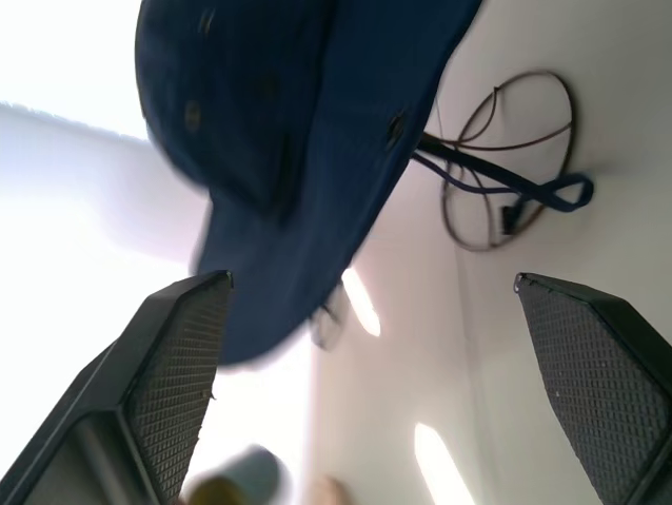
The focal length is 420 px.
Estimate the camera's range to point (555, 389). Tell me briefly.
Close to 87 mm.

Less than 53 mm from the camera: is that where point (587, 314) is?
no

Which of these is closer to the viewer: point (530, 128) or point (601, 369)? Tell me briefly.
Point (601, 369) is closest.

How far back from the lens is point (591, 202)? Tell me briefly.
The depth is 224 mm.

